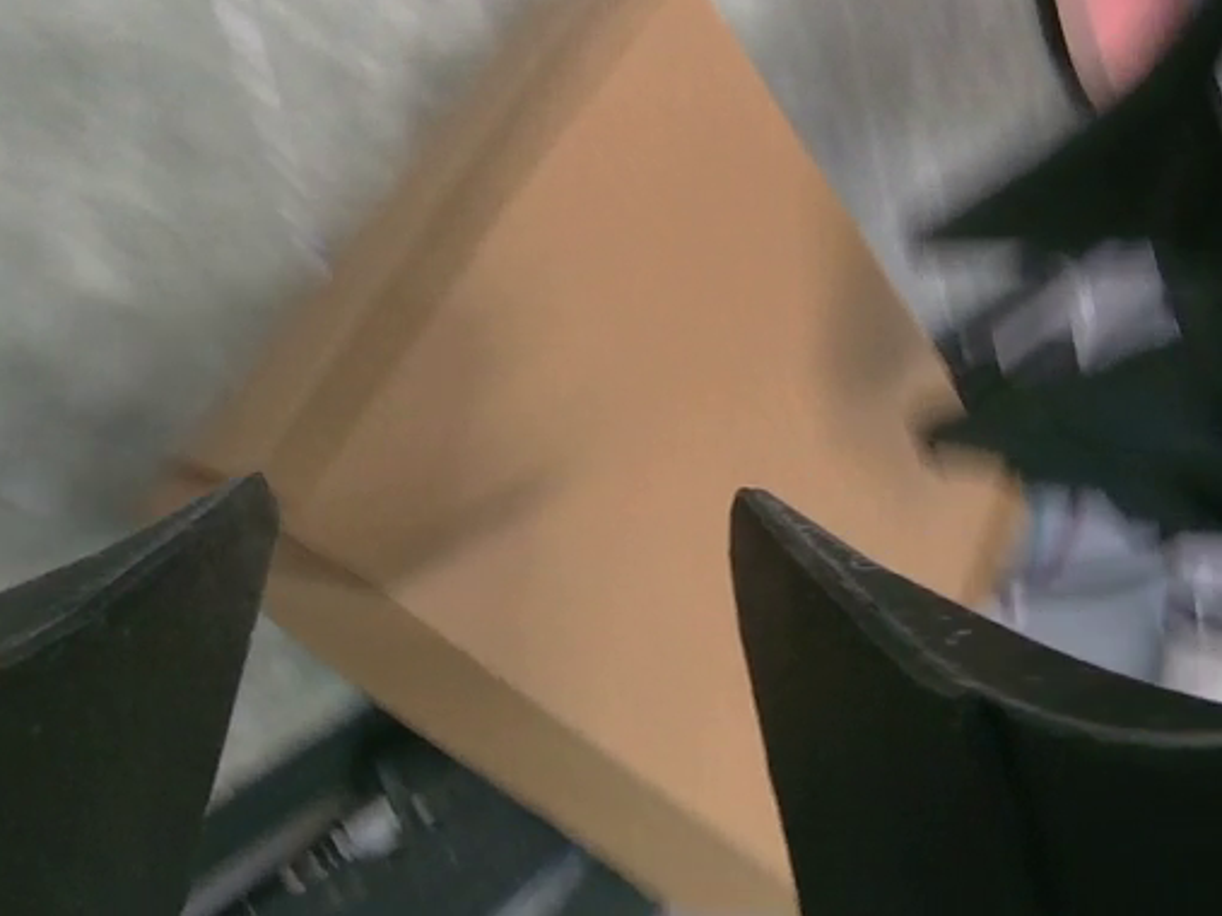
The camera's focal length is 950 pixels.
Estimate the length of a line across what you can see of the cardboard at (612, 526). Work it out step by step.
Real size ≈ 20.0 cm
Edges: (441, 743), (854, 224)
Size in pixels = √((854 − 441)² + (743 − 224)²) = 663 px
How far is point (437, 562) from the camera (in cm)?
20.6
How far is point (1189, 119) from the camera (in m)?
0.266
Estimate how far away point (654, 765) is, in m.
0.252
